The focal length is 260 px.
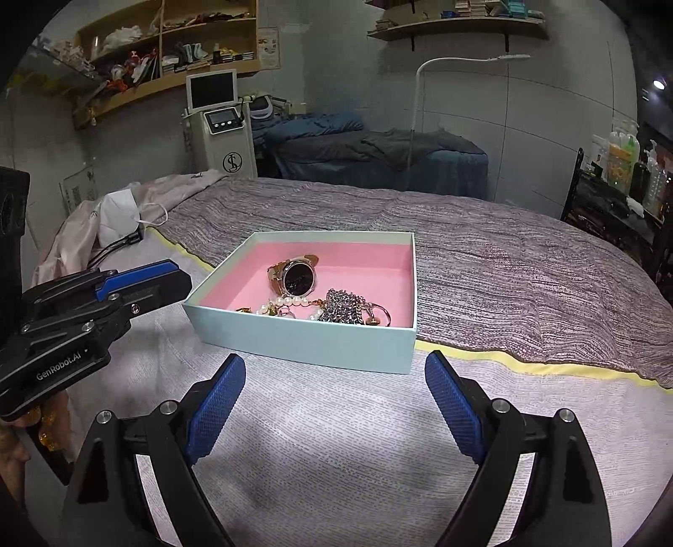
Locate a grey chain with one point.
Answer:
(342, 304)

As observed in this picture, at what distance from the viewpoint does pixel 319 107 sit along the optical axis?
2241 mm

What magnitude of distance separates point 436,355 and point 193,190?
745 mm

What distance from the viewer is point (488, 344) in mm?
186

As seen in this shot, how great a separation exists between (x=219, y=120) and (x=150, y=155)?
69.3 cm

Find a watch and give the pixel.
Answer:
[297,277]

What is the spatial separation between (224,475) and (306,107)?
3124 mm

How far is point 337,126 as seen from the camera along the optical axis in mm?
1648

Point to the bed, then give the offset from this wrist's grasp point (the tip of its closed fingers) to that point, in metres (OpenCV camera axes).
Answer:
(526, 261), offset (0.248, -0.066, 0.142)

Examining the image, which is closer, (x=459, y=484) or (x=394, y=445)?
(x=459, y=484)

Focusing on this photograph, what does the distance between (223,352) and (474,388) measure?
8.14 inches

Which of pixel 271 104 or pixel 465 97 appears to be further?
pixel 271 104

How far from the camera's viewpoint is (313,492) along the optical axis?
11.6cm

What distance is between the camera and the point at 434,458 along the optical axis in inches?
4.83

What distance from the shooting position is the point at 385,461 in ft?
0.420

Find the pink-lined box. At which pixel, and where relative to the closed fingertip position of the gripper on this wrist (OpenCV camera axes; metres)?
(302, 341), offset (-0.026, 0.005, 0.055)

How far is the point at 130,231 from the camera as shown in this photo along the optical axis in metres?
0.407

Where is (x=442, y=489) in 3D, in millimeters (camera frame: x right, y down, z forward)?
(61, 118, 104)

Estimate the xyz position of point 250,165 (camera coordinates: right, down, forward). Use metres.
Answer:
(-0.557, -0.771, 1.497)

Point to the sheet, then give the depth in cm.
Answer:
(337,442), 14.4 cm

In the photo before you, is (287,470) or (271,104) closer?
(287,470)

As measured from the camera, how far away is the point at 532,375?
0.501ft
